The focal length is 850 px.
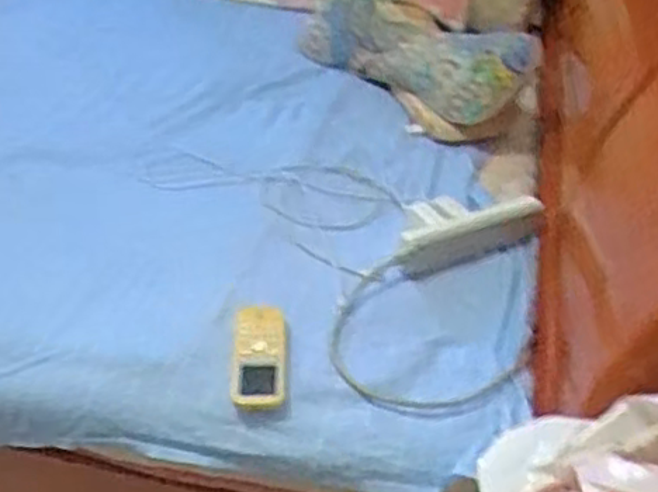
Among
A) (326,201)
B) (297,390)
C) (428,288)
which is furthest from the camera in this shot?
(326,201)

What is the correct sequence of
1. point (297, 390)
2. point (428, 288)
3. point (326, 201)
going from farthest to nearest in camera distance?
point (326, 201), point (428, 288), point (297, 390)

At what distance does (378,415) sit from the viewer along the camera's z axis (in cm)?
85.9

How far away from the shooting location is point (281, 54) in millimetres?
1442

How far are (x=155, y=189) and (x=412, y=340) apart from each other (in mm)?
486

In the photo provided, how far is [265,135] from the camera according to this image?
1277mm

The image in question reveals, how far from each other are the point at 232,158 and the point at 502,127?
398 mm

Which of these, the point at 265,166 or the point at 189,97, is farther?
the point at 189,97

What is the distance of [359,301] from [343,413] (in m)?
0.168

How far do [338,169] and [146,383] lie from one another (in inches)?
18.05

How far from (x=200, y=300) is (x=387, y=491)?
13.80 inches

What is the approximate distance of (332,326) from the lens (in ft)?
3.108

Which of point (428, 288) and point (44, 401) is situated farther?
point (428, 288)

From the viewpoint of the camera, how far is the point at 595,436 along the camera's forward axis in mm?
684

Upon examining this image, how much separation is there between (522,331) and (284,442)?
0.307 meters

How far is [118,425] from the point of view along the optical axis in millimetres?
864

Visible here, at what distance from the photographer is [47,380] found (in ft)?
2.916

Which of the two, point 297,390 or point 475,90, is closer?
point 297,390

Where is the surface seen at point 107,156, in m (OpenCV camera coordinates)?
(-0.322, -0.130, 1.237)

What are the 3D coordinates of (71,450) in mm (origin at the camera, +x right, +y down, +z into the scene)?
(-277, 220, 913)

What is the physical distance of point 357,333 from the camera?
3.069 feet

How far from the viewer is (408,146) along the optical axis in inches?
49.53

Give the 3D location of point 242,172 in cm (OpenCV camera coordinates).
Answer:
(-12.2, -10.4, 119.5)
